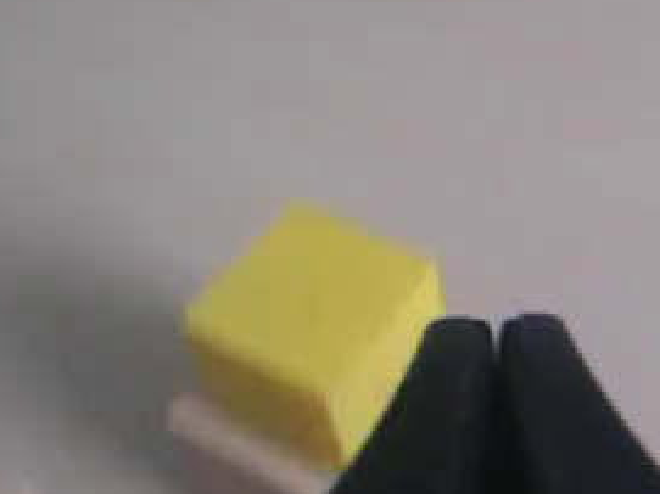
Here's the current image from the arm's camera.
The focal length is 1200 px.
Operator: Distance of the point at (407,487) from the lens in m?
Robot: 0.087
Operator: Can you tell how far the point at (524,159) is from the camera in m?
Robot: 0.598
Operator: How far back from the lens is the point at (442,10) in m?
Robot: 0.683
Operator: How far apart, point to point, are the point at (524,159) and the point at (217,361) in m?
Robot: 0.247
